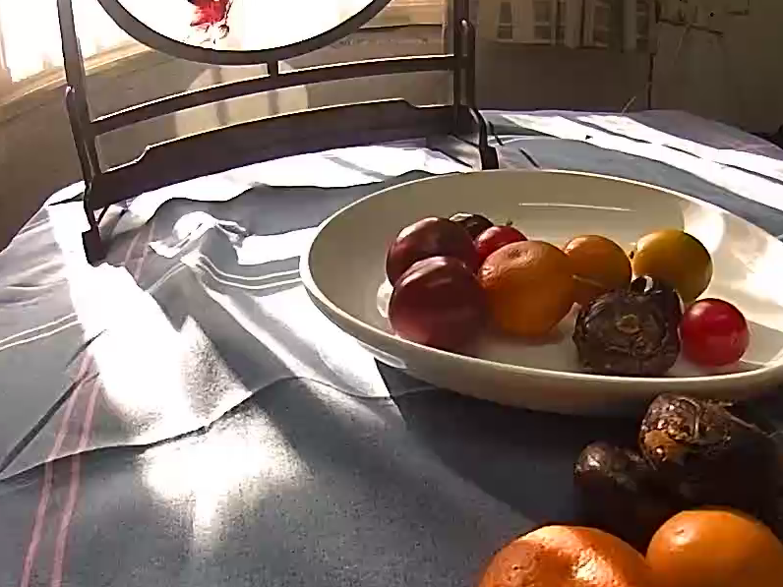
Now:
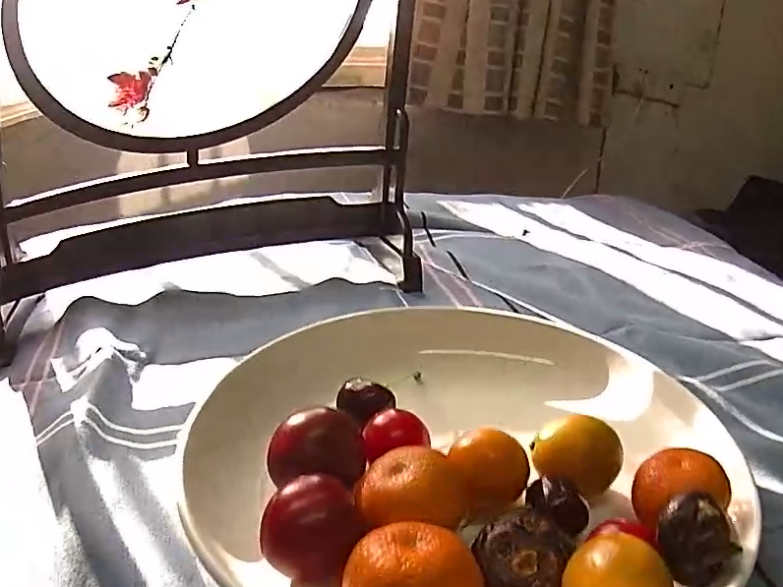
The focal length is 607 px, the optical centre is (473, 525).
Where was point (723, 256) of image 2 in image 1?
[777, 156]
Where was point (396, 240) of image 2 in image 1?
[471, 136]
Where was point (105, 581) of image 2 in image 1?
[235, 361]
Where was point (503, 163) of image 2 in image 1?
[555, 91]
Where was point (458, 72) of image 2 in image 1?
[505, 5]
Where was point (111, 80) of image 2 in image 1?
[191, 2]
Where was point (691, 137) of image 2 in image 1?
[735, 62]
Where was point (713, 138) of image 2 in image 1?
[758, 63]
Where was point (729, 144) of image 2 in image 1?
[774, 68]
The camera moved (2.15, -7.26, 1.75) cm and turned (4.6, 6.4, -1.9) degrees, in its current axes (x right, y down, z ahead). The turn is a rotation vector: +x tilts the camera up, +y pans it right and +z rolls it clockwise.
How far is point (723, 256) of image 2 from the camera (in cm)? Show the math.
Match in image 1: (777, 156)
Lens distortion: too large to triangulate
Depth by eye ≈ 63.6 cm
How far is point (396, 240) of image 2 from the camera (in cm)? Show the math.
Match in image 1: (471, 136)
Lens distortion: too large to triangulate
Depth by eye ≈ 49.2 cm
